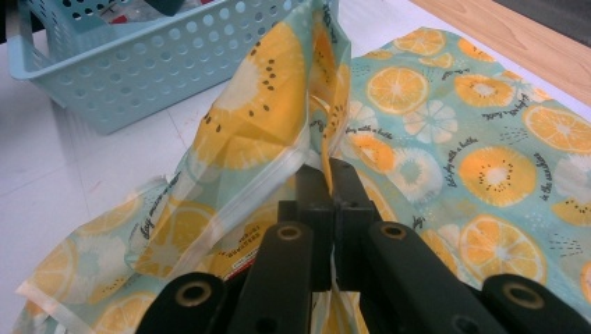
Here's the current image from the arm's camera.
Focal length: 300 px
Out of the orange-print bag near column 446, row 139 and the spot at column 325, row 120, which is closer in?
spot at column 325, row 120
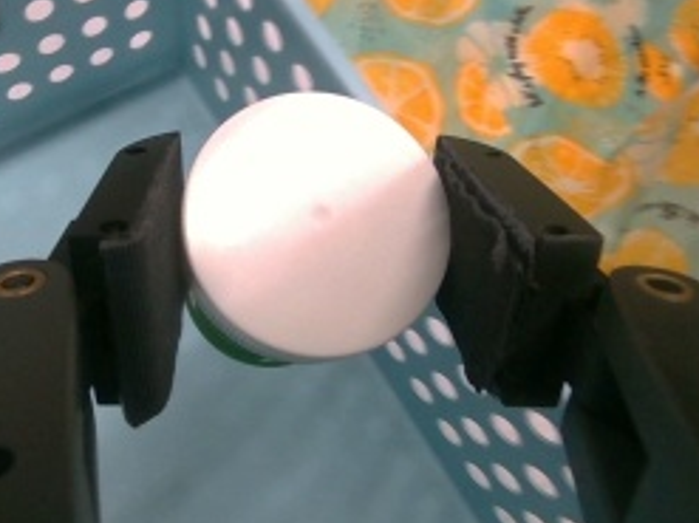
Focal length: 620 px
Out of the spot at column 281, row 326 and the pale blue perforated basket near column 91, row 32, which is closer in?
spot at column 281, row 326
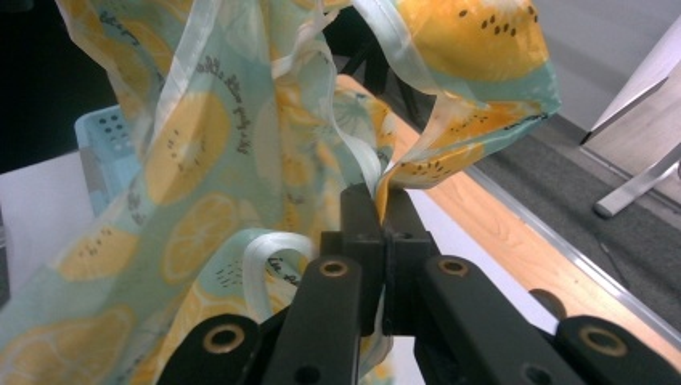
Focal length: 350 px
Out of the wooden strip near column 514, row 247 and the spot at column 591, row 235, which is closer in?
wooden strip near column 514, row 247
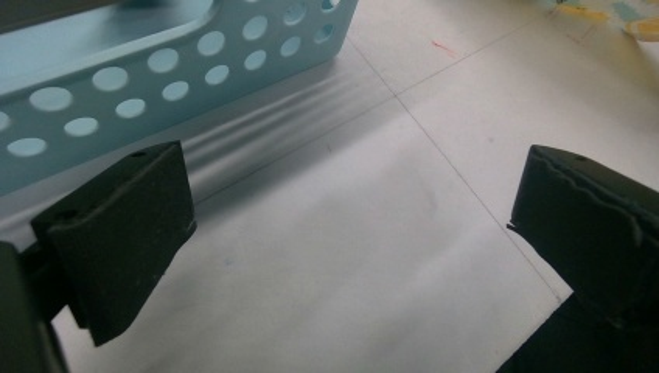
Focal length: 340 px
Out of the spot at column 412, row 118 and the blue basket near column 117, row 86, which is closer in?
blue basket near column 117, row 86
